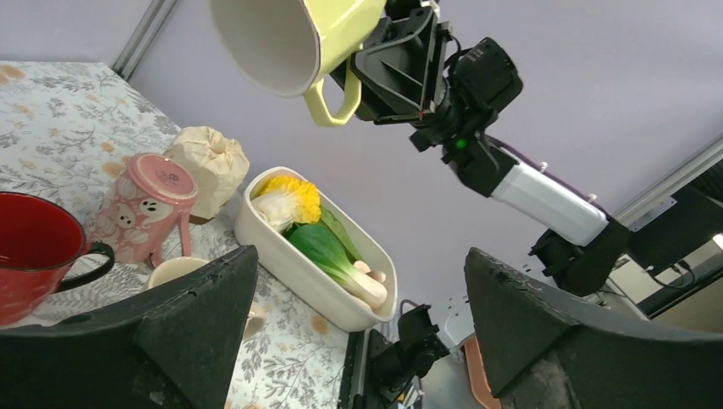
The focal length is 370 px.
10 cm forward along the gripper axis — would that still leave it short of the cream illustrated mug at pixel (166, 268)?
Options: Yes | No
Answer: No
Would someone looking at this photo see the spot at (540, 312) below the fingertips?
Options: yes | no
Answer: yes
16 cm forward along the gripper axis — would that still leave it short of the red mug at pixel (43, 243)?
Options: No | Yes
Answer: No
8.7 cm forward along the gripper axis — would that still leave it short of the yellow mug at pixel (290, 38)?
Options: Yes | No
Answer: Yes
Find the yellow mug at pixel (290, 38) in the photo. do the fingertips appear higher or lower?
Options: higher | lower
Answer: lower
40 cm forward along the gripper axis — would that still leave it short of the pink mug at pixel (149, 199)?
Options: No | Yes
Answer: No
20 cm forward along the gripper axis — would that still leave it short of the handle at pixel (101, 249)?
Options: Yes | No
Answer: No
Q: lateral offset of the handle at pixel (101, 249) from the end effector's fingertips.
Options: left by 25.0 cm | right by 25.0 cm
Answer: left by 25.0 cm
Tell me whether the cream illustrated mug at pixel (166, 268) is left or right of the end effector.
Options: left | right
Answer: left
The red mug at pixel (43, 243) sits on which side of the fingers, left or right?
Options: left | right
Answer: left
